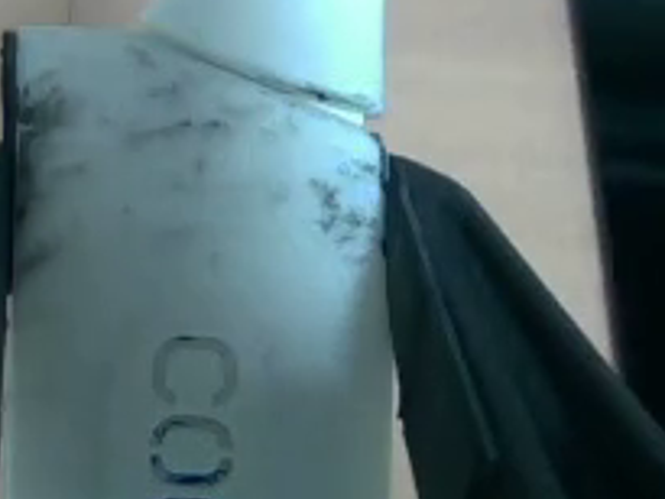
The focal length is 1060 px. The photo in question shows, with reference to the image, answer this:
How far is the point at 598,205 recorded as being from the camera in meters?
0.415

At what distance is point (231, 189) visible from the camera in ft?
0.415

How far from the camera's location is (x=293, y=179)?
0.129 meters

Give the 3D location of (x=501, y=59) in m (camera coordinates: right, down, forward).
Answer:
(0.064, -0.076, 0.441)

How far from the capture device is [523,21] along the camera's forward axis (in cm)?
45.0

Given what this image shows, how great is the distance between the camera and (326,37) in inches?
5.26

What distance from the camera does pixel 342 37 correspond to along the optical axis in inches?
5.29

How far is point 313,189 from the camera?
0.426ft

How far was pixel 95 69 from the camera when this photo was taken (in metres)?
0.130

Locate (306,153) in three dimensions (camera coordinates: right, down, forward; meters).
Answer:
(-0.004, -0.012, 0.131)

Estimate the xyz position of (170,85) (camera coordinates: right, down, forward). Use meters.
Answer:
(-0.020, -0.020, 0.130)

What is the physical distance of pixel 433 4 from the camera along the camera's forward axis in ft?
1.468
